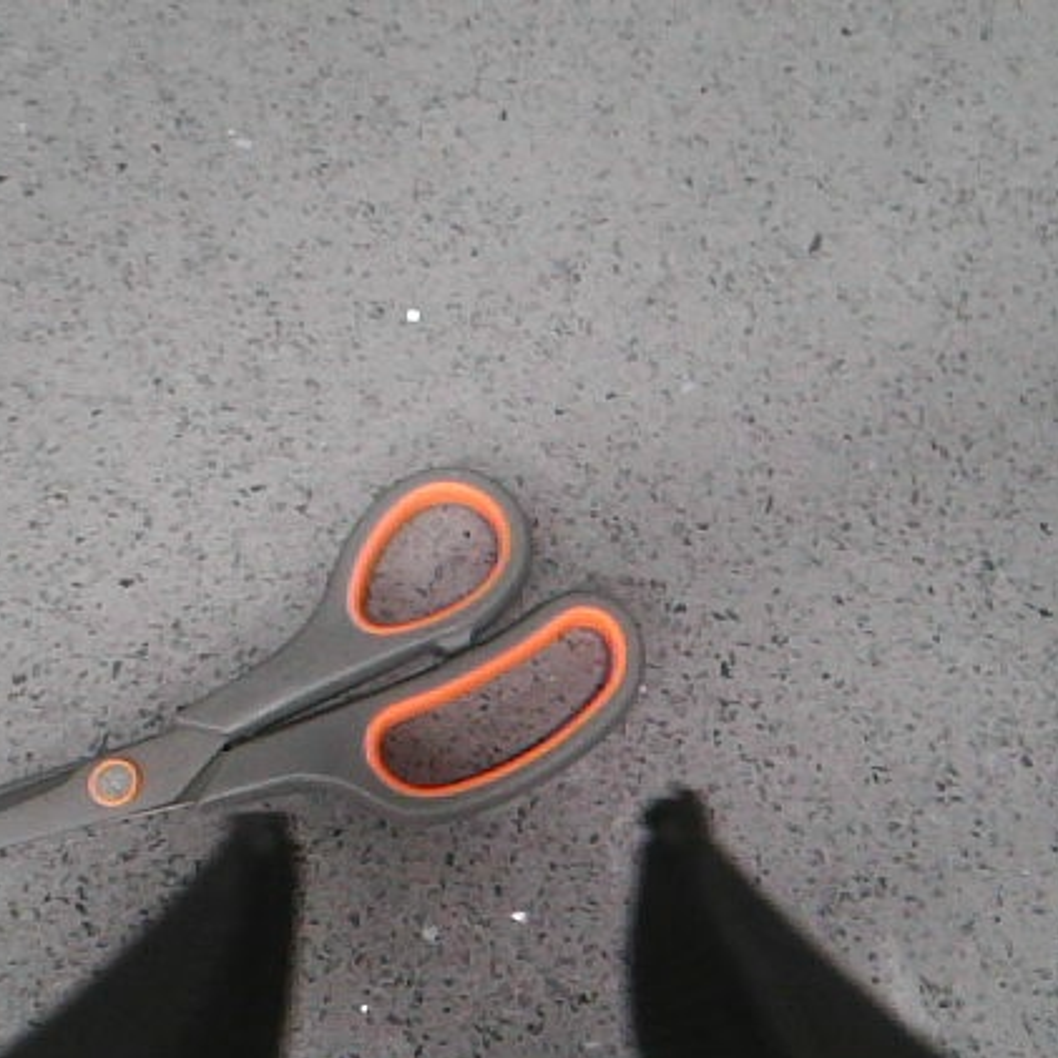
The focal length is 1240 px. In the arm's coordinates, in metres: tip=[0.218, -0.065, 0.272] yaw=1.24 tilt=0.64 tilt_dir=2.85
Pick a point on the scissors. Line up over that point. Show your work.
Scissors: at (300, 722)
Spot straight below the gripper: (463, 913)
Offset right in the picture ≈ -0.038 m
Offset up in the picture ≈ 0.040 m
Picture right, in the arm's axes = (cos(yaw), sin(yaw)) = (cos(1.24), sin(1.24)) = (0.325, 0.946)
Picture up, in the arm's axes = (-sin(yaw), cos(yaw)) = (-0.946, 0.325)
Move = offset right · picture right + offset up · picture up = -0.038 · (0.325, 0.946) + 0.040 · (-0.946, 0.325) = (-0.050, -0.023) m
Target = tip + move = (0.218, -0.065) + (-0.050, -0.023) = (0.168, -0.088) m
Distance to move = √((-0.050)² + (-0.023)²) = 0.055 m
Lined up already (within 0.02 m)? 0.055 ≥ 0.02, so no
